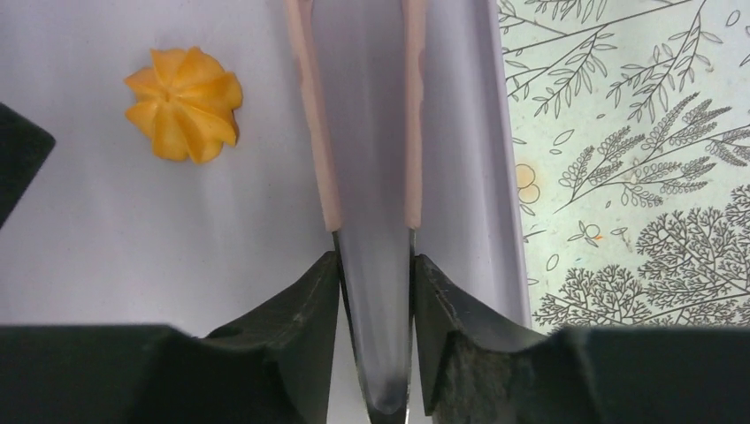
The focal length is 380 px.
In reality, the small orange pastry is 1.6 in wide.
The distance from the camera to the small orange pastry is 5.4 in.
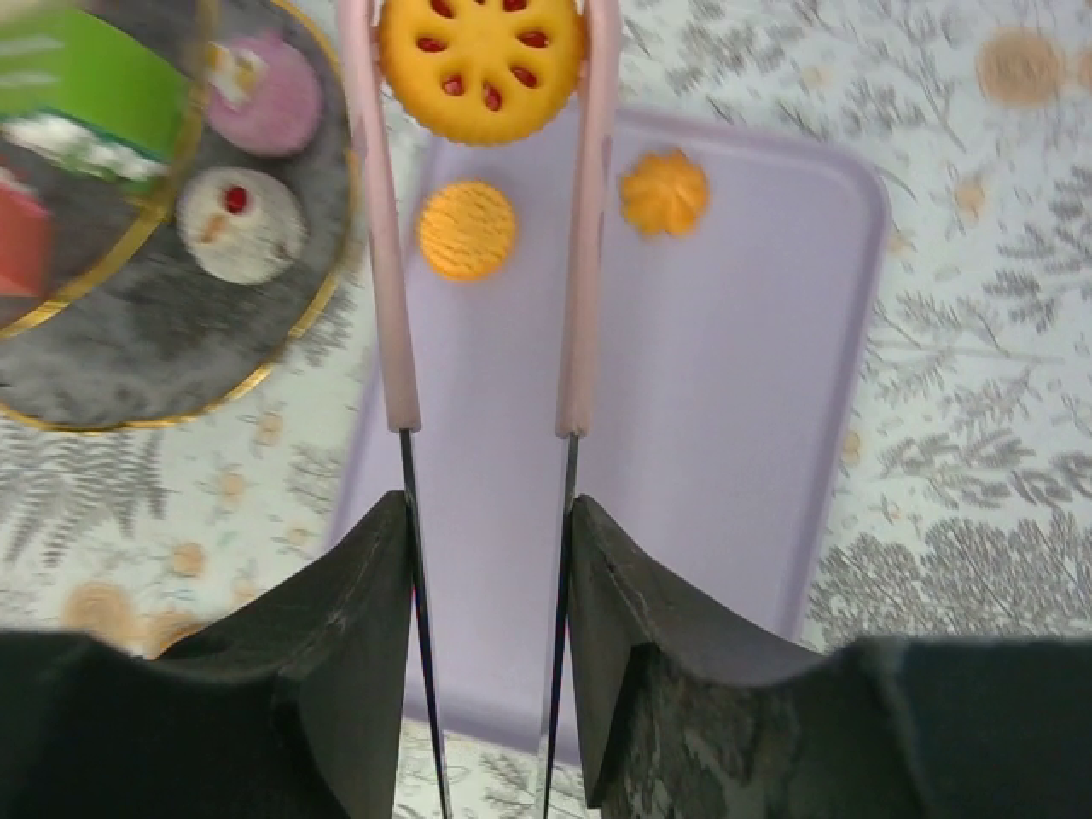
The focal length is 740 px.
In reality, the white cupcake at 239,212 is 2.3 in wide.
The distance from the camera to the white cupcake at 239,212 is 13.7 in.
